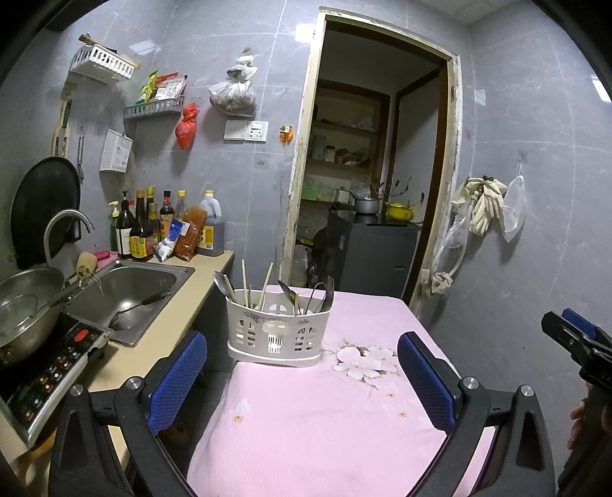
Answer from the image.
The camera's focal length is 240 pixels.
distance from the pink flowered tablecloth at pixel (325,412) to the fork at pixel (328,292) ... 8 inches
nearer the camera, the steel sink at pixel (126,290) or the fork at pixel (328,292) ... the fork
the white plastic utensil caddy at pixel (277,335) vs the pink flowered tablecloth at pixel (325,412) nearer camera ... the pink flowered tablecloth
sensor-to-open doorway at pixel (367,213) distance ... 64 inches
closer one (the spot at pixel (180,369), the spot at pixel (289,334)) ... the spot at pixel (180,369)
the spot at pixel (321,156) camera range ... 80 inches
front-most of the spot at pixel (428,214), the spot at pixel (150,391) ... the spot at pixel (150,391)
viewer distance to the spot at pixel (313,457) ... 10 inches
